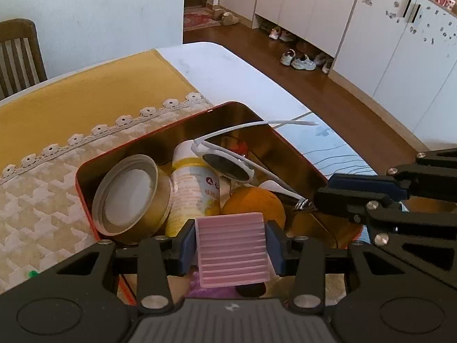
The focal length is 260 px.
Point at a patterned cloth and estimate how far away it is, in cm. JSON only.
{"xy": [21, 224], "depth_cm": 20.8}
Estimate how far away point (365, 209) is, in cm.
12.7
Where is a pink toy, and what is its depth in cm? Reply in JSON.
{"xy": [233, 257], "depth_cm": 13.8}
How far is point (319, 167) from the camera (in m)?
0.32
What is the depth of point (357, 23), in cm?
148.6
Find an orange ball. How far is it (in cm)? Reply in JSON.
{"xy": [252, 199], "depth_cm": 20.3}
